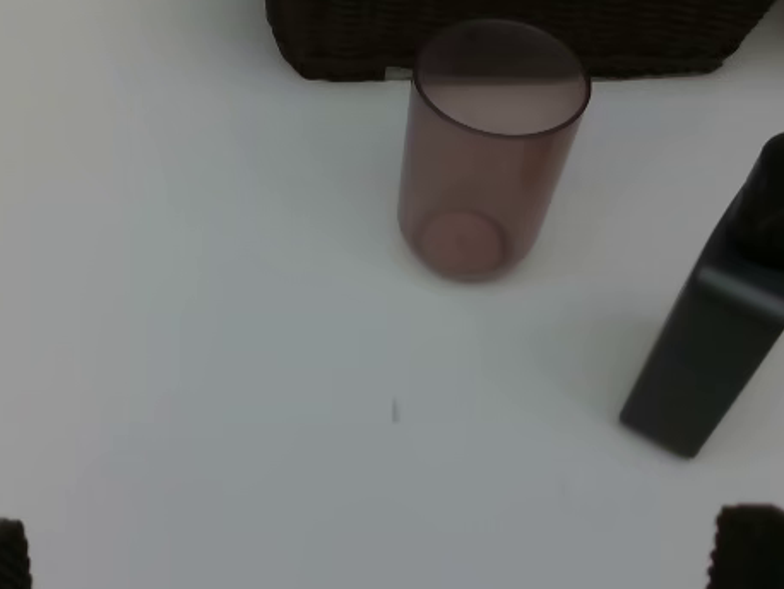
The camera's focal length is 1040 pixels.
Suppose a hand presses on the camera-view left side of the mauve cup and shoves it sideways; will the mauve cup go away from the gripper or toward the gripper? Away from the gripper.
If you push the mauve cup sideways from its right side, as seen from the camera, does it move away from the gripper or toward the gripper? Toward the gripper.
